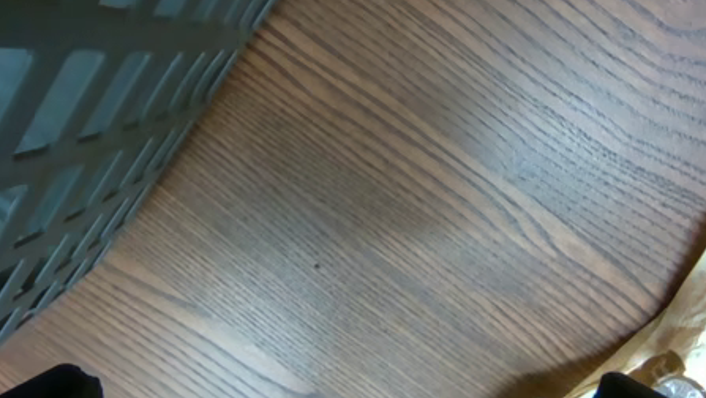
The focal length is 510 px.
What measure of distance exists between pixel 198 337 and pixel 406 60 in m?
0.199

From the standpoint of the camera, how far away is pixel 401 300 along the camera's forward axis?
0.929 feet

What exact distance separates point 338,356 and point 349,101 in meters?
0.144

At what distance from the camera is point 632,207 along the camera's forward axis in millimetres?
257

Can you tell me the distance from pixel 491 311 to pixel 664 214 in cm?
9.8

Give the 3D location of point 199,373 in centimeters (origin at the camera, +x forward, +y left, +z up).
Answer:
(31.0, 9.5, -10.7)

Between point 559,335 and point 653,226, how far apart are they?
7.3 centimetres

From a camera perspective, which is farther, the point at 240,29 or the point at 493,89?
the point at 493,89

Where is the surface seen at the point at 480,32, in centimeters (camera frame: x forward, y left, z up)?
(24.9, -6.1, 8.0)

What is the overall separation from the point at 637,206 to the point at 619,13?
0.092m

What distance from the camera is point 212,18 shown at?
0.163 m

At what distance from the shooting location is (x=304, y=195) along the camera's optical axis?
0.277 meters

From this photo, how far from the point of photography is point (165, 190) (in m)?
0.287

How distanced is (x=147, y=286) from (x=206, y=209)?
6.4 centimetres

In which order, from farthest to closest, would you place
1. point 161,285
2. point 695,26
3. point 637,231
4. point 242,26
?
1. point 161,285
2. point 637,231
3. point 695,26
4. point 242,26

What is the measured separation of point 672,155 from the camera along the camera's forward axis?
25.0 cm

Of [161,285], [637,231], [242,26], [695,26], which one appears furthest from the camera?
[161,285]

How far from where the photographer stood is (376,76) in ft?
0.851

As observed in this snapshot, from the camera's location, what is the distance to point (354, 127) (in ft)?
0.873

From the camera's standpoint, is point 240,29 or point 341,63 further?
point 341,63

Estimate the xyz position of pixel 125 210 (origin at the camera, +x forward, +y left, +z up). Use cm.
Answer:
(23.4, 10.5, -0.6)

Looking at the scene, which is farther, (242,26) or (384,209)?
(384,209)

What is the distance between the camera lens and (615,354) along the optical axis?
0.274 metres
